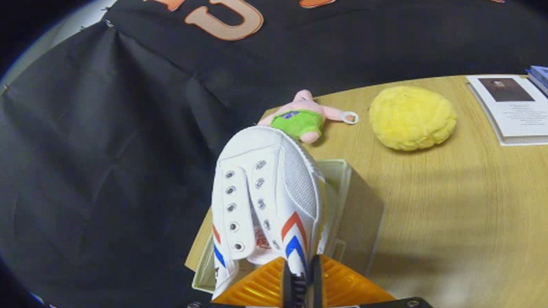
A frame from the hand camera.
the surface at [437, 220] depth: 9.9 inches.
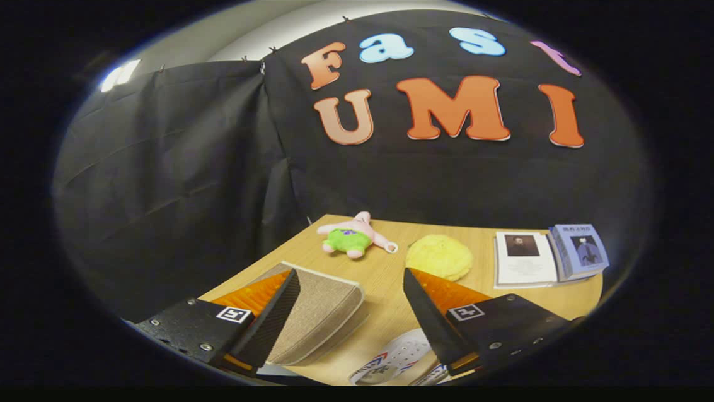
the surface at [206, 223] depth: 29.7 inches.
